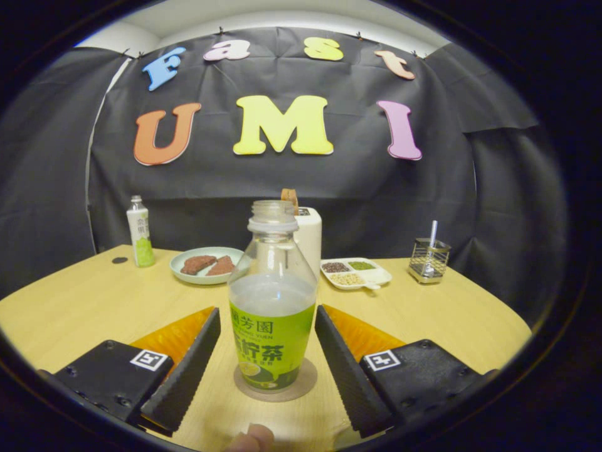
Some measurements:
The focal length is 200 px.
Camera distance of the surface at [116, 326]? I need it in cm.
16.3 centimeters
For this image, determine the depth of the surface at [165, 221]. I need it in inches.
24.2 inches
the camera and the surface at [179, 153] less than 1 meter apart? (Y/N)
Y
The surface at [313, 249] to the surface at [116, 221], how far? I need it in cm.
82.4 centimeters
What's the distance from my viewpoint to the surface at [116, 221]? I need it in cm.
58.0 centimeters
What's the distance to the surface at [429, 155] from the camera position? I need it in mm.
659 millimeters
